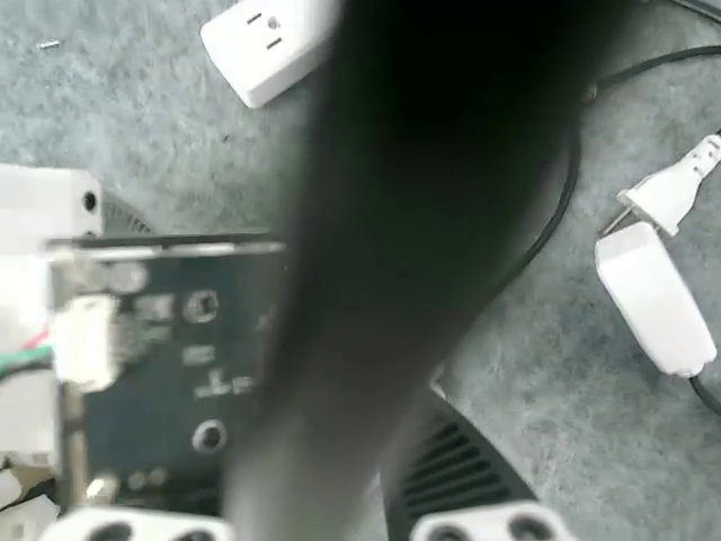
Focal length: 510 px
range to pixel x=514, y=292 ... 0.203 m.
est. distance pixel x=620, y=26 to pixel x=702, y=507 ... 0.193 m.
range pixel x=691, y=79 to pixel x=284, y=139 ... 0.162 m.
estimated depth of pixel x=620, y=26 ... 0.201 m.
3D dist pixel x=688, y=405 to pixel x=514, y=292 ... 0.081 m.
